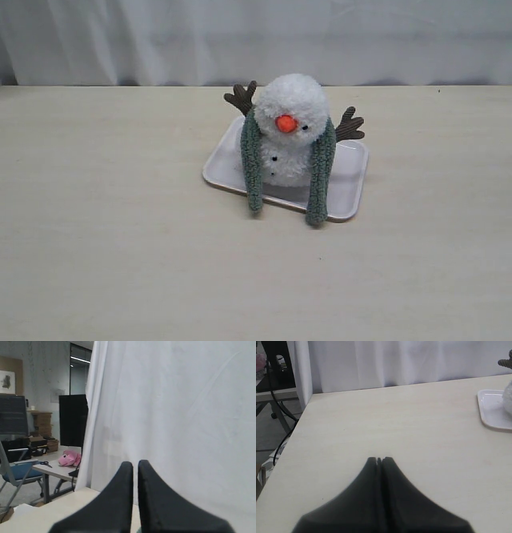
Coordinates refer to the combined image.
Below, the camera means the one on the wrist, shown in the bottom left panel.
Of the chair at (x=16, y=473) and the pink plush at (x=69, y=458), which has the smaller depth?
(A) the pink plush (B) the chair
Answer: A
Can you tell how far the spot at pixel (x=30, y=356) is from the camera?
(A) 2.56 meters (B) 4.79 meters
Answer: B
In this picture, how far from the camera is the spot at pixel (x=67, y=428)?
(A) 1.46 meters (B) 0.85 meters (C) 0.49 meters (D) 0.29 meters
Answer: A
Is the spot at pixel (x=151, y=435) more remote from the camera than the spot at pixel (x=98, y=416)?
(A) No (B) Yes
Answer: A
Which is closer to where the photo was taken from, the spot at pixel (x=236, y=379) or the spot at pixel (x=169, y=362)?
(A) the spot at pixel (x=236, y=379) (B) the spot at pixel (x=169, y=362)
Answer: A
How far away does the spot at pixel (x=55, y=396) sit from the point where this was shot?
(A) 8.34 meters (B) 3.43 meters (C) 2.20 meters (D) 5.35 meters
Answer: D
Quick check: how far is the chair at (x=16, y=473) from the pink plush at (x=69, y=458)?
(A) 0.96 meters (B) 0.44 meters
Answer: A
